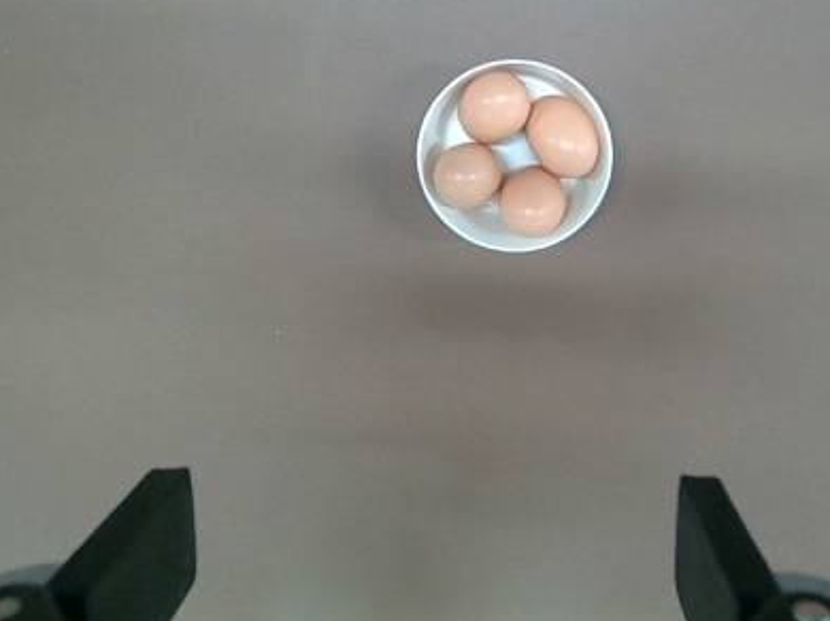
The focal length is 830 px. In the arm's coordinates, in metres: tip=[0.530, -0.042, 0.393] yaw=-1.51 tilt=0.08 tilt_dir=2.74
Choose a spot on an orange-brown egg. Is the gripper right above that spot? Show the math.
Orange-brown egg: pixel (530, 194)
Where the gripper would land: (494, 181)
Error right in the image ≈ 0.023 m
Error up in the image ≈ -0.008 m
Image right, in the arm's axes = (cos(yaw), sin(yaw)) = (cos(-1.51), sin(-1.51)) = (0.061, -0.998)
Image up, in the arm's axes = (-sin(yaw), cos(yaw)) = (0.998, 0.061)
Move = error right · image right + error up · image up = 0.023 · (0.061, -0.998) + (-0.008) · (0.998, 0.061) = (-0.007, -0.023) m
New position = tip + move = (0.530, -0.042) + (-0.007, -0.023) = (0.523, -0.065) m
Distance to move = √((-0.007)² + (-0.023)²) = 0.024 m
Lined up (within 0.02 m)? 0.024 ≥ 0.02, so no
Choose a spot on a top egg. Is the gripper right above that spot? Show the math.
Top egg: pixel (494, 105)
Where the gripper would land: (494, 181)
Error right in the image ≈ 0.001 m
Error up in the image ≈ 0.047 m
Image right, in the arm's axes = (cos(yaw), sin(yaw)) = (cos(-1.51), sin(-1.51)) = (0.061, -0.998)
Image up, in the arm's axes = (-sin(yaw), cos(yaw)) = (0.998, 0.061)
Move = error right · image right + error up · image up = 0.001 · (0.061, -0.998) + 0.047 · (0.998, 0.061) = (0.047, 0.002) m
New position = tip + move = (0.530, -0.042) + (0.047, 0.002) = (0.577, -0.040) m
Distance to move = √(0.047² + 0.002²) = 0.047 m
Lined up (within 0.02 m)? 0.047 ≥ 0.02, so no
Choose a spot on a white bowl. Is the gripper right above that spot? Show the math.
White bowl: pixel (479, 226)
Where the gripper would land: (494, 181)
Error right in the image ≈ -0.010 m
Error up in the image ≈ -0.030 m
Image right, in the arm's axes = (cos(yaw), sin(yaw)) = (cos(-1.51), sin(-1.51)) = (0.061, -0.998)
Image up, in the arm's axes = (-sin(yaw), cos(yaw)) = (0.998, 0.061)
Move = error right · image right + error up · image up = -0.010 · (0.061, -0.998) + (-0.030) · (0.998, 0.061) = (-0.031, 0.008) m
New position = tip + move = (0.530, -0.042) + (-0.031, 0.008) = (0.499, -0.034) m
Distance to move = √((-0.031)² + 0.008²) = 0.032 m
Lined up (within 0.02 m)? 0.032 ≥ 0.02, so no
